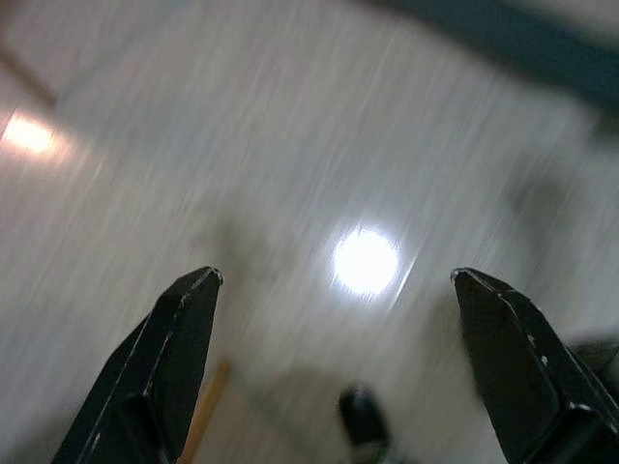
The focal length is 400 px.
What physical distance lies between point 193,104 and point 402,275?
476 mm

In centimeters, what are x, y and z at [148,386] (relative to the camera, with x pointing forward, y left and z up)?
(6.7, 2.8, -2.7)

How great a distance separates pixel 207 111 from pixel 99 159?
0.209m

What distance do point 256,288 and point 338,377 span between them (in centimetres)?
20.9

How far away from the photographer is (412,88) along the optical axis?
697 millimetres

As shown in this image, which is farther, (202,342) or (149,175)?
(149,175)

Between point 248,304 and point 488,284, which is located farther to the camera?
point 248,304

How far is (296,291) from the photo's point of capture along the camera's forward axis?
2.243 ft

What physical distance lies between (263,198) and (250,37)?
0.955ft

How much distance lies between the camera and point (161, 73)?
2.289 ft

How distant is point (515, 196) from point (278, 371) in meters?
0.521

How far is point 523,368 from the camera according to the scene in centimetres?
7.6

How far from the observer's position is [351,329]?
26.84 inches

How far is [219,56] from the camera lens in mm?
699

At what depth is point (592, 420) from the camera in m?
0.064

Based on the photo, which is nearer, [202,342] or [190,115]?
[202,342]

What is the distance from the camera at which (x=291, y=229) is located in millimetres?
689

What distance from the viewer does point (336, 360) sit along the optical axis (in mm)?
680

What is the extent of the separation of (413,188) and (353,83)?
21.5 cm

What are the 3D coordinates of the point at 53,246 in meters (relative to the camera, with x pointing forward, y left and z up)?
(0.695, 0.460, -0.029)

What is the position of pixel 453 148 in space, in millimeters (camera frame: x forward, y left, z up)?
(696, -250, 145)
